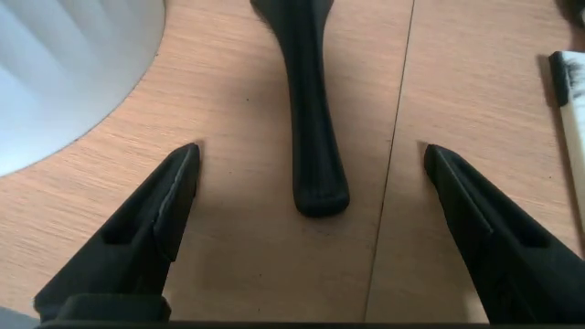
Depth estimate for the spot at (37, 75), please.
Options: 18.5 centimetres | 6.3 centimetres | 10.8 centimetres | 3.7 centimetres
Answer: 10.8 centimetres
Depth estimate for the spot at (72, 30), please.
Options: 11.1 centimetres | 16.8 centimetres | 25.4 centimetres
Answer: 11.1 centimetres
Depth estimate for the black utensil handle seen at (311, 109), please.
Options: 49.0 centimetres | 13.6 centimetres | 31.9 centimetres | 20.8 centimetres
Answer: 13.6 centimetres
Depth estimate for the spot at (271, 154), please.
Options: 13.8 centimetres | 9.1 centimetres | 20.9 centimetres | 6.0 centimetres
Answer: 13.8 centimetres
